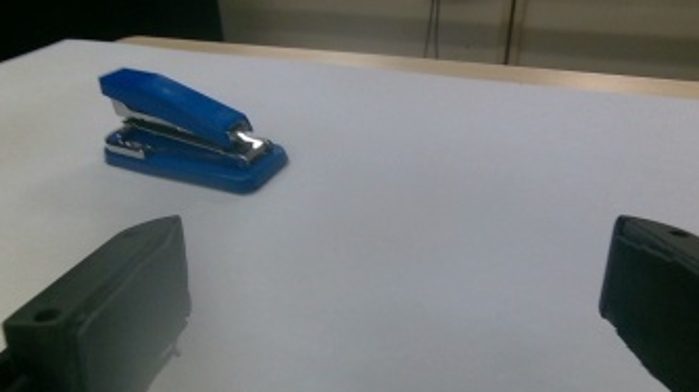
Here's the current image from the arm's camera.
measured depth of the blue stapler at (184, 140): 12 inches
estimated width of the blue stapler at (184, 140): 2 inches
